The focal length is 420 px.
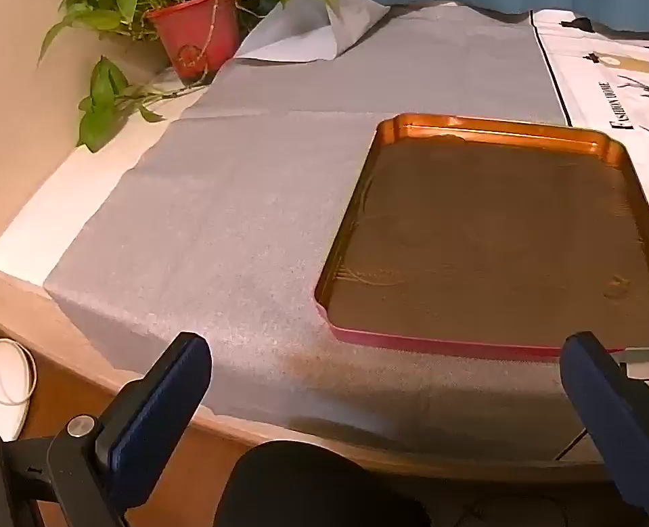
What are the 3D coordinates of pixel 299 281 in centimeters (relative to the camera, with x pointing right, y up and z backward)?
(-1.9, -1.3, -31.2)

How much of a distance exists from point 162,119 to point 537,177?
1.657 feet

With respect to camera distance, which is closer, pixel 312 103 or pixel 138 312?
pixel 138 312

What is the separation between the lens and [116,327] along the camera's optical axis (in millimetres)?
341

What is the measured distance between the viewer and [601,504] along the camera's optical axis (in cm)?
51.4

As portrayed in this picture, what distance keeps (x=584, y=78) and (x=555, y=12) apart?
29.5 cm

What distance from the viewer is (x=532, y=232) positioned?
0.969ft

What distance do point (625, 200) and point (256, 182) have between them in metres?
0.349

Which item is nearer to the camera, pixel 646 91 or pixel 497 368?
pixel 497 368

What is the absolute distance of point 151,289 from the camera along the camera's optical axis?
335mm

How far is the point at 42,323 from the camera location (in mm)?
539

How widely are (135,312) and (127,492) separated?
10.99 inches

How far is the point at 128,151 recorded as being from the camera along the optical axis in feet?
1.693

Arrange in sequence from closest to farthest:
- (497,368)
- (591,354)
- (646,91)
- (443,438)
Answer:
(591,354) → (497,368) → (443,438) → (646,91)

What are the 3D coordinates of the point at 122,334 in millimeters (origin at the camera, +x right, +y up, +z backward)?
(-184, -68, -345)

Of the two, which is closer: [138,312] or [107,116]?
[138,312]

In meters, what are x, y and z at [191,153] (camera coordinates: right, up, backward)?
(-0.162, 0.126, -0.470)

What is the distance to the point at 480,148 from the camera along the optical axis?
0.377m

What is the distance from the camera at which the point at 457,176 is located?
0.354 m

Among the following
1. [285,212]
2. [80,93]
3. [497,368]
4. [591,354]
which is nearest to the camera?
[591,354]

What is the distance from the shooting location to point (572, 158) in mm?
341

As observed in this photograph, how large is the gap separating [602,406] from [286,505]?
197 mm

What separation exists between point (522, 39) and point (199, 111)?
0.520 metres
